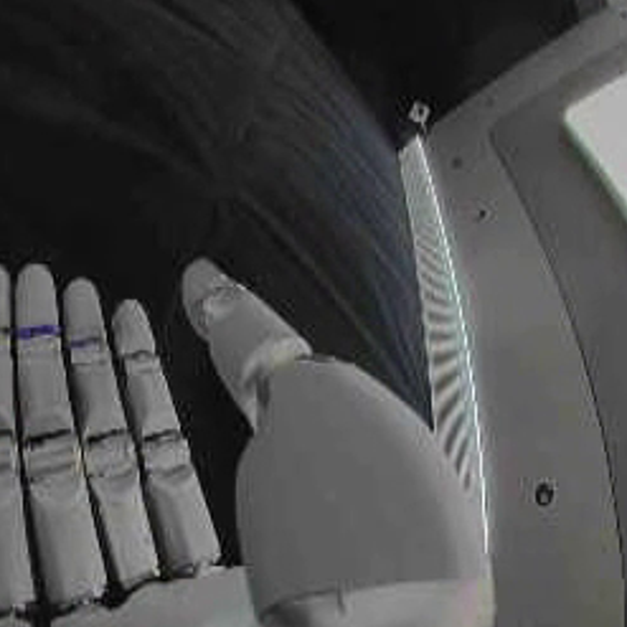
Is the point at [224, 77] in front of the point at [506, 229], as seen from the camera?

yes

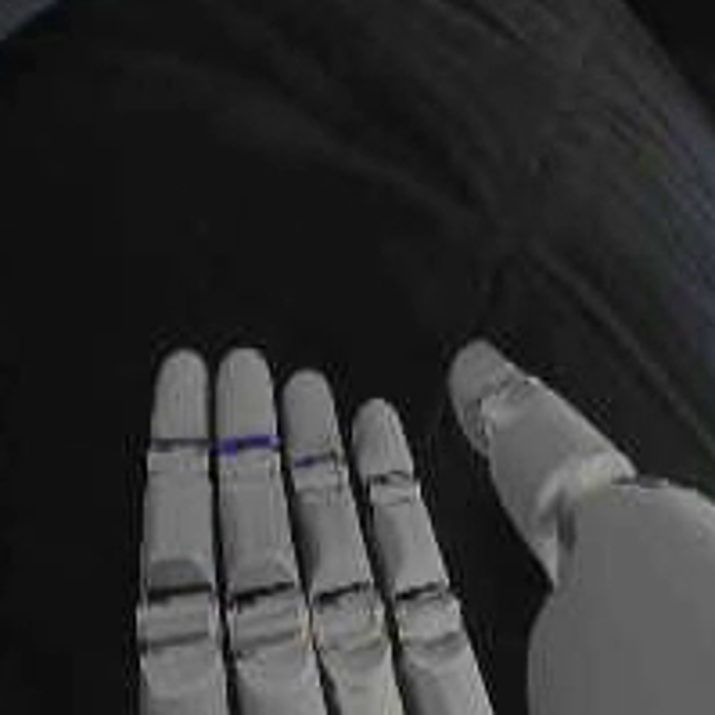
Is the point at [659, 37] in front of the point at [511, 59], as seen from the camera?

no

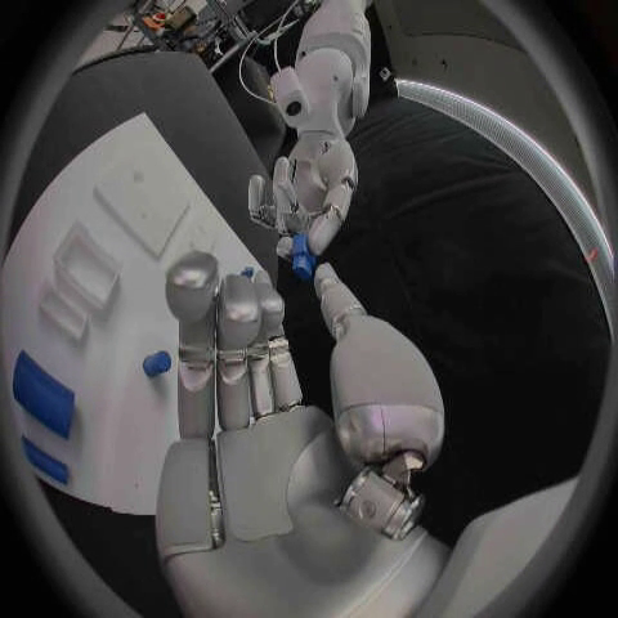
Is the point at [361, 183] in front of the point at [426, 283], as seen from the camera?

no

